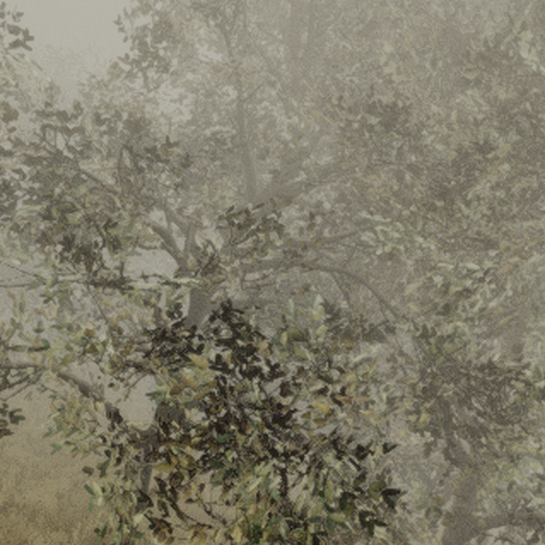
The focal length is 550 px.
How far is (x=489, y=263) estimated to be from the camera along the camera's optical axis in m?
6.76

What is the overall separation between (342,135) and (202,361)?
3.71 metres

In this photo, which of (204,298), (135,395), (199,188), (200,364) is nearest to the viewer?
(200,364)

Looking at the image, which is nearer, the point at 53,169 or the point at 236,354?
the point at 236,354

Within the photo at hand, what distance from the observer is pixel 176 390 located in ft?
18.0

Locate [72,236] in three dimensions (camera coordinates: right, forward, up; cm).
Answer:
(-249, 706, 52)

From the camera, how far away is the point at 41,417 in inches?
732

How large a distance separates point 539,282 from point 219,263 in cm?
541

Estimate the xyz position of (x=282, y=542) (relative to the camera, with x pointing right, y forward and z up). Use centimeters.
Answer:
(13, 601, -262)

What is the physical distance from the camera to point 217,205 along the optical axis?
10645mm

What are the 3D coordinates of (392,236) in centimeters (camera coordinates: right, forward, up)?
(191, 858, 62)

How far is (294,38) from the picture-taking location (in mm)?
10585

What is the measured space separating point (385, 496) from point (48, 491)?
8.15 meters

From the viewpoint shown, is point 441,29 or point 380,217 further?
point 441,29

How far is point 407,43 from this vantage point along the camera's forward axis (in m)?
8.13

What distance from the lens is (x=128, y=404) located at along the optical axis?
27.5 metres

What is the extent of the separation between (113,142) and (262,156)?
4.42m

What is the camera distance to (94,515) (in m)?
10.8

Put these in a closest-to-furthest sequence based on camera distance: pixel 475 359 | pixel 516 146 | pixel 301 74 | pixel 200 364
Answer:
pixel 200 364
pixel 516 146
pixel 475 359
pixel 301 74

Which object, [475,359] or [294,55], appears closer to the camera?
[475,359]

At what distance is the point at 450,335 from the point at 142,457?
437cm

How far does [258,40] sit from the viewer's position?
422 inches

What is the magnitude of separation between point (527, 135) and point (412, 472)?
10.7 m
